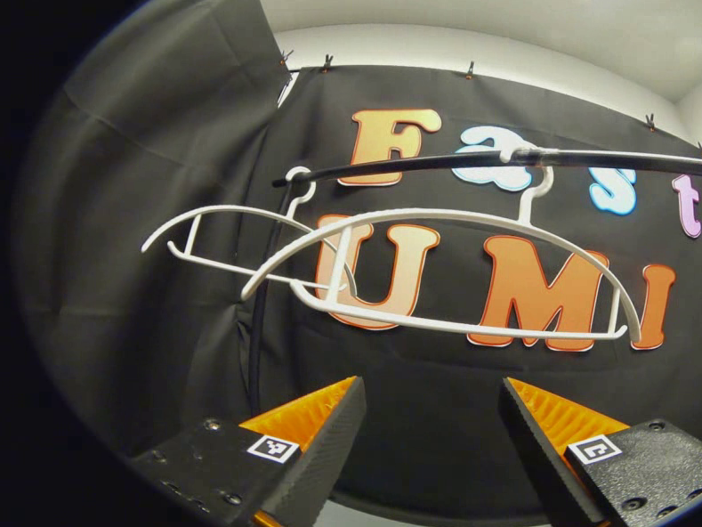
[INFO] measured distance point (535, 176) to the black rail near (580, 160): 499 millimetres
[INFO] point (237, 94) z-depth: 663 millimetres
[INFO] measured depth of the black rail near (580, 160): 169 millimetres
